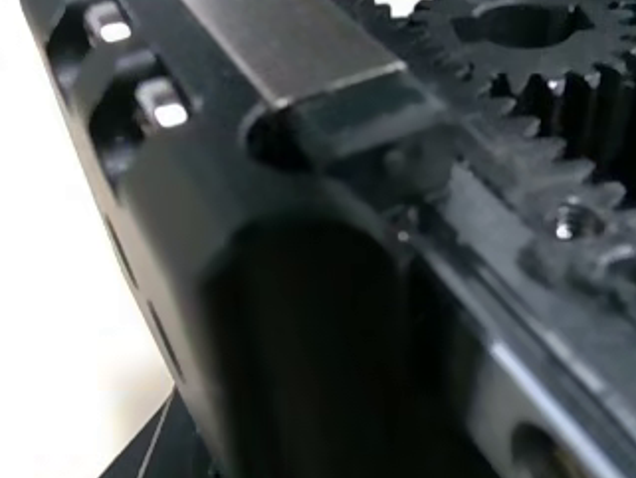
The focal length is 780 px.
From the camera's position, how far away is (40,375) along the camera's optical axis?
0.393ft

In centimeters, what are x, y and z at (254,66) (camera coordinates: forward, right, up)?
(6.0, -0.5, 1.3)

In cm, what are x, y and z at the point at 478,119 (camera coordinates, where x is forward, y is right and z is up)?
(5.8, 1.2, 0.9)

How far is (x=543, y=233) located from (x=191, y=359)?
2.7 centimetres

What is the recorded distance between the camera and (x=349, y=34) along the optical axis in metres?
0.06

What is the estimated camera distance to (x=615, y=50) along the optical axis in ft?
0.20

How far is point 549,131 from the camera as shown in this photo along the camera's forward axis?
0.06 metres

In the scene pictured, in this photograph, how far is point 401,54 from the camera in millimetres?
63

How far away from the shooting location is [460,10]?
6.5 centimetres

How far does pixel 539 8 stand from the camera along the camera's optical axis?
0.06 meters

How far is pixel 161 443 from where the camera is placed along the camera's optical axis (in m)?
0.07

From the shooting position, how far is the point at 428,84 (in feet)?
0.20

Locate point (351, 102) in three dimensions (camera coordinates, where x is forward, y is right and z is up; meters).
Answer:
(0.056, 0.002, 0.010)
